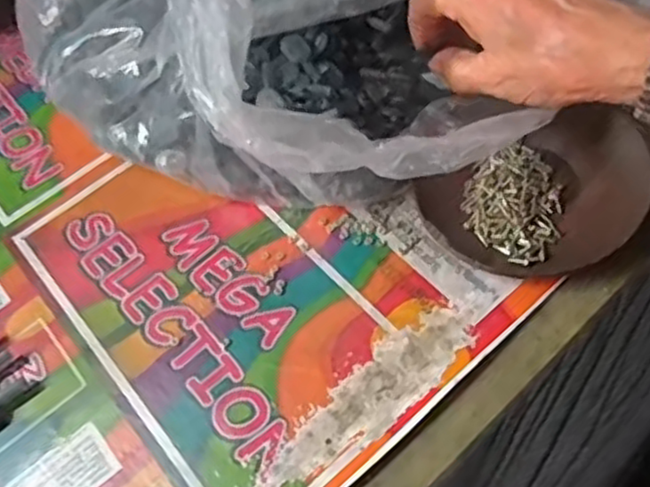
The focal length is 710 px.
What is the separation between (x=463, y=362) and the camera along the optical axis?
1.024ft

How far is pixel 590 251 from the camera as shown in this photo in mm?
314

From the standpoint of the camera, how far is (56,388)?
34.8 centimetres

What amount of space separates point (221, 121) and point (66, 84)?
0.156 m

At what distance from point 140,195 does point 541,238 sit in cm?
21.4

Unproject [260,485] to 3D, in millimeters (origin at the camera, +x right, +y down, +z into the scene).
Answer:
(-25, 99, 301)

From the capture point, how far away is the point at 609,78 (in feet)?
0.973

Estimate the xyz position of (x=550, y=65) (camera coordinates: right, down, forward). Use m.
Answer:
(0.101, -0.080, 0.305)

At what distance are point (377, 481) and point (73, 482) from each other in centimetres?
13.0

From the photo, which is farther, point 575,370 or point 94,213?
point 94,213

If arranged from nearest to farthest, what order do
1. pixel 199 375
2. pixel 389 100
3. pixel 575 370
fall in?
pixel 575 370
pixel 199 375
pixel 389 100

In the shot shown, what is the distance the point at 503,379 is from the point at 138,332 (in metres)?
0.174

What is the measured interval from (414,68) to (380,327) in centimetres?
14.9

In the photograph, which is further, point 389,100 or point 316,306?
point 389,100

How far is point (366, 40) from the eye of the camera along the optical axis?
16.09 inches

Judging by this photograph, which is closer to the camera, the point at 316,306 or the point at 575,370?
the point at 575,370

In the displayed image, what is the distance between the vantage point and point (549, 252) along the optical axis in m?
0.323

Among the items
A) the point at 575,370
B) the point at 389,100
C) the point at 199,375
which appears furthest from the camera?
the point at 389,100

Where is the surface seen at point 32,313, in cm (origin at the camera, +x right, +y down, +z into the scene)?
(-14.2, 3.4, 37.3)

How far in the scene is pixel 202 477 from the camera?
30.9 cm

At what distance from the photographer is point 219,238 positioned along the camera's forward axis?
37.8cm

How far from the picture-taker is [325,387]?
0.320m
